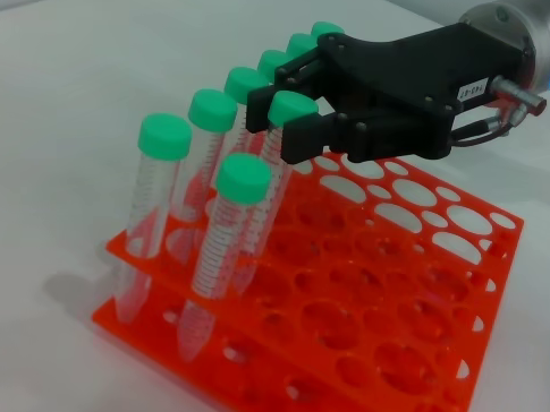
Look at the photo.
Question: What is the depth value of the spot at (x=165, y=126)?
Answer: 10.8 in

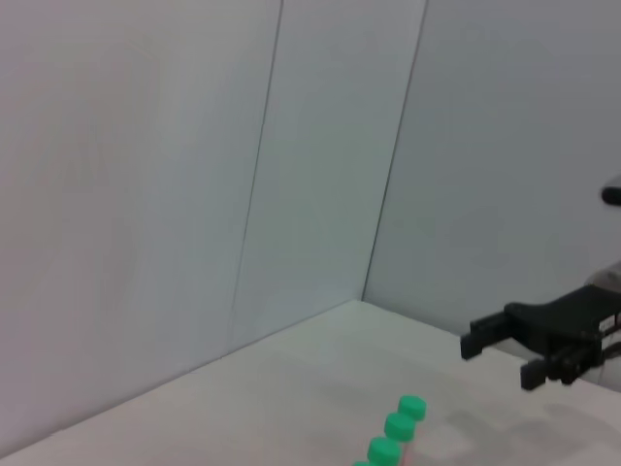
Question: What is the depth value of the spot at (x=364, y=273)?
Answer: 41.0 in

